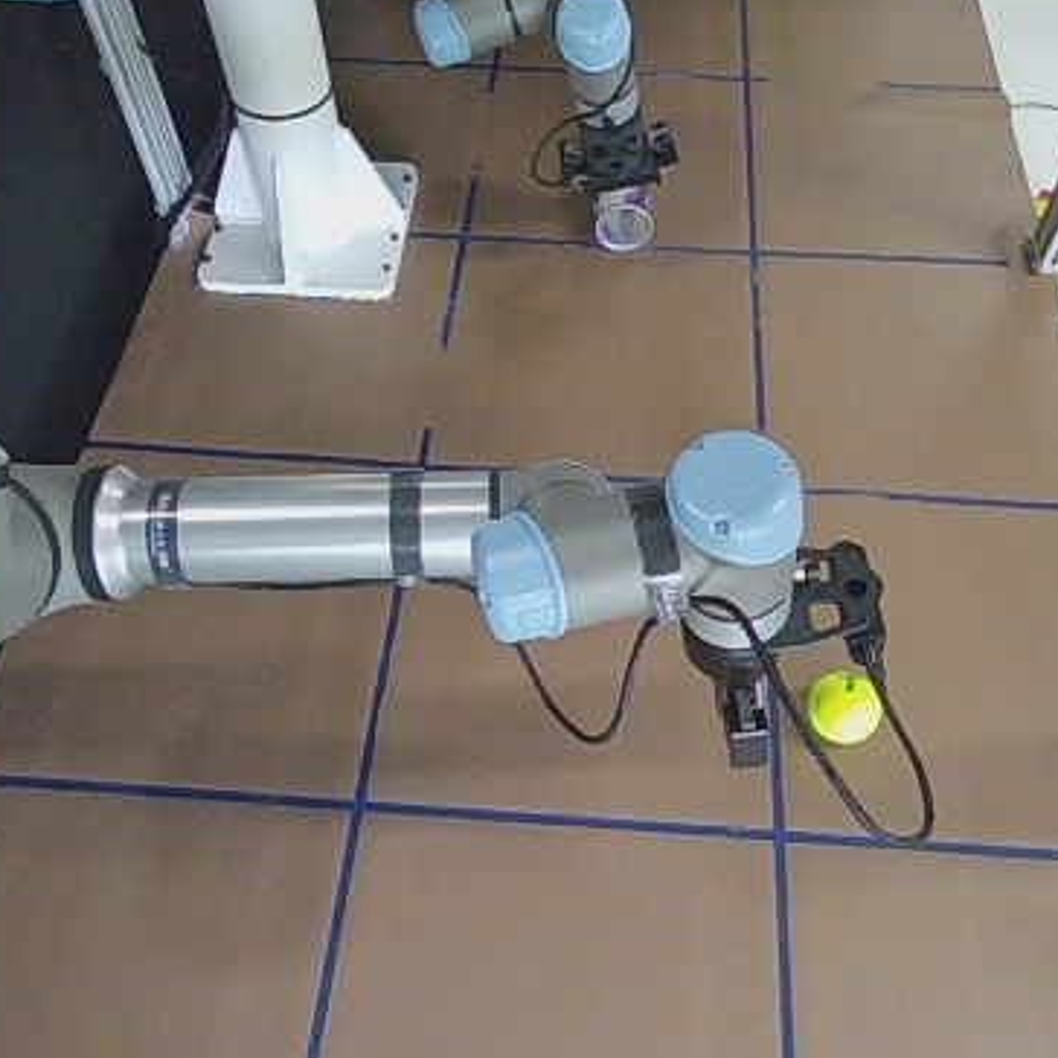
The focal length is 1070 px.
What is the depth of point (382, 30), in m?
1.770
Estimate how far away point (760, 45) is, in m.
1.749
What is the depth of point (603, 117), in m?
1.241
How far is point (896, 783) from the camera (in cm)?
103.6
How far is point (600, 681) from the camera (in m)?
1.090
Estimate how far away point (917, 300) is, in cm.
141.0
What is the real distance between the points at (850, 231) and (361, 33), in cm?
87.1
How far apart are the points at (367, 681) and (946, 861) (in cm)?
58.2
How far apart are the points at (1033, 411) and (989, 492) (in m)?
0.147
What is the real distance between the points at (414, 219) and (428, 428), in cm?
36.6
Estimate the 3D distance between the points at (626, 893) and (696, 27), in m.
1.408
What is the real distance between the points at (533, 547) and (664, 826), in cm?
49.4
